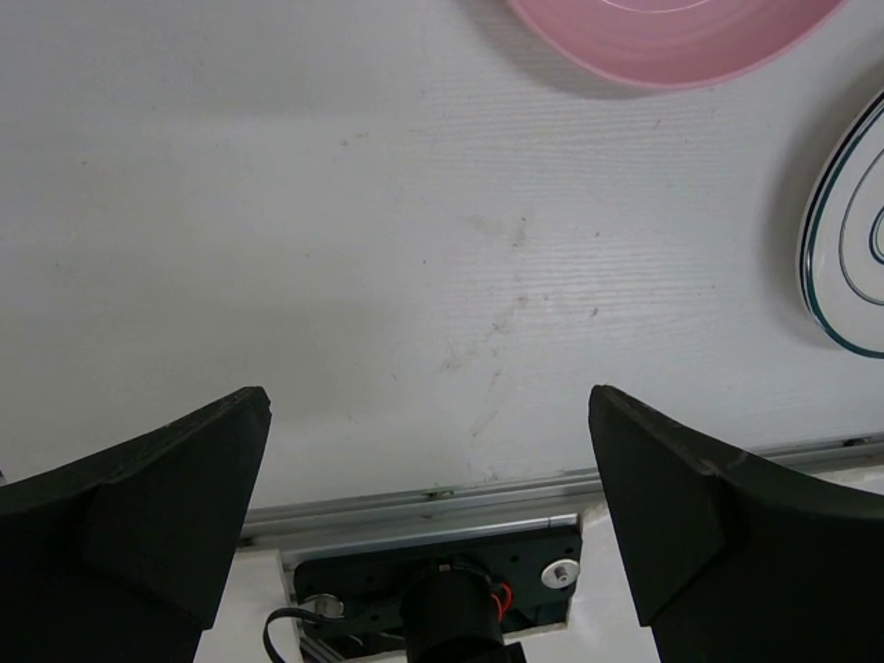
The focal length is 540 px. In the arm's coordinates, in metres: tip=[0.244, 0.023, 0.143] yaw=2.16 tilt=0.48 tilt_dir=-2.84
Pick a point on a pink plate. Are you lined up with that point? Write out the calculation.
Pink plate: at (667, 44)
Going straight down, the gripper lands at: (394, 259)
Gap right in the image ≈ 0.121 m
Gap up in the image ≈ 0.096 m
Image right, in the arm's axes = (cos(yaw), sin(yaw)) = (cos(2.16), sin(2.16)) = (-0.556, 0.831)
Image up, in the arm's axes = (-sin(yaw), cos(yaw)) = (-0.831, -0.556)
Move = gap right * image right + gap up * image up = 0.121 * (-0.556, 0.831) + 0.096 * (-0.831, -0.556) = (-0.147, 0.047) m
Goal = tip + move = (0.244, 0.023) + (-0.147, 0.047) = (0.097, 0.070) m
Distance to move = sqrt((-0.147)^2 + 0.047^2) = 0.154 m
Lined up (within 0.02 m)? 0.154 >= 0.02, so no
